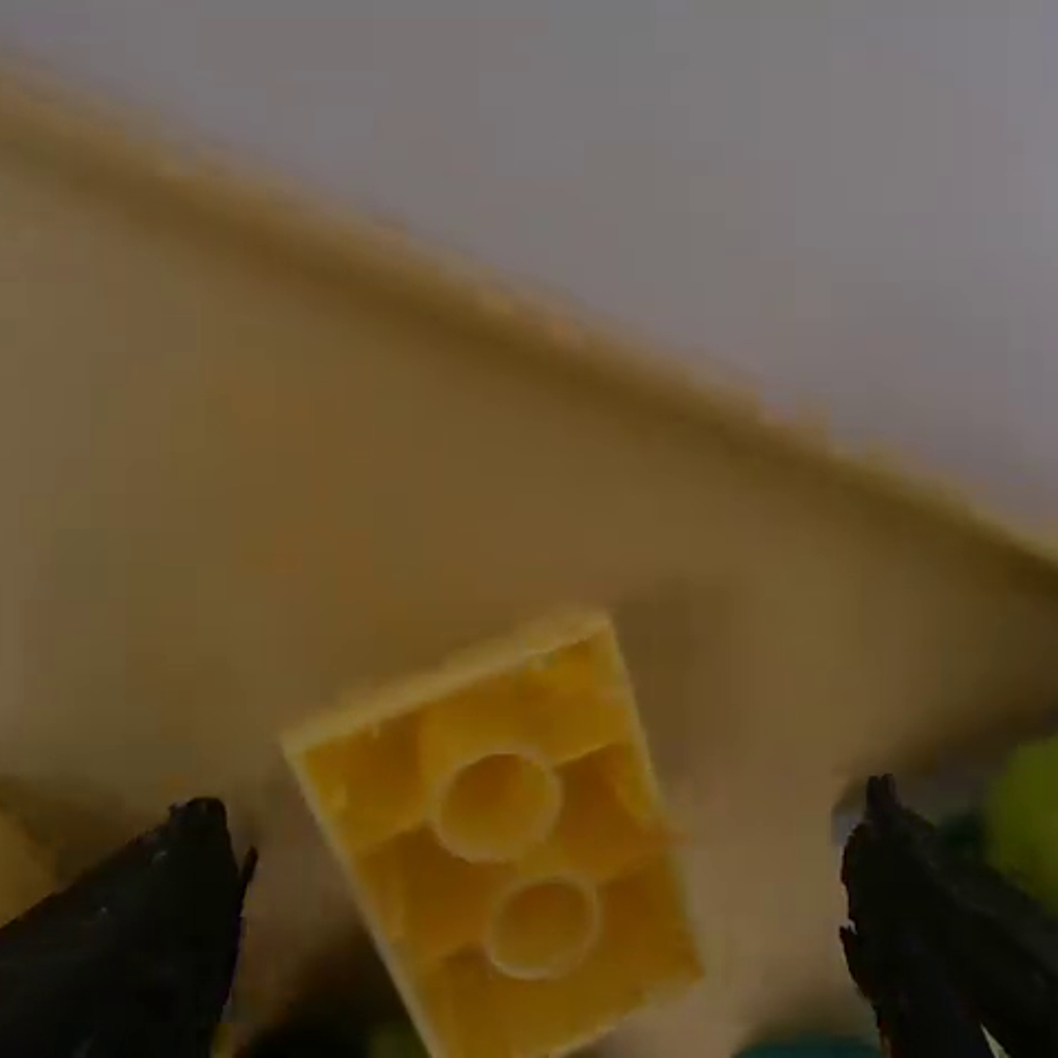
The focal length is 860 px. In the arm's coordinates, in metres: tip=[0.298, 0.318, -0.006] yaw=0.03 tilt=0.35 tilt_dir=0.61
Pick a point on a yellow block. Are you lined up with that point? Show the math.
Yellow block: pixel (494, 803)
Where the gripper would land: (536, 849)
Error right in the image ≈ -0.005 m
Error up in the image ≈ 0.007 m
Image right, in the arm's axes = (cos(yaw), sin(yaw)) = (cos(0.03), sin(0.03)) = (1.000, 0.030)
Image up, in the arm's axes = (-sin(yaw), cos(yaw)) = (-0.030, 1.000)
Move = error right * image right + error up * image up = -0.005 * (1.000, 0.030) + 0.007 * (-0.030, 1.000) = (-0.005, 0.007) m
New position = tip + move = (0.298, 0.318) + (-0.005, 0.007) = (0.293, 0.325) m
Distance to move = sqrt((-0.005)^2 + 0.007^2) = 0.009 m
Lined up (within 0.02 m)? 0.009 < 0.02, so yes
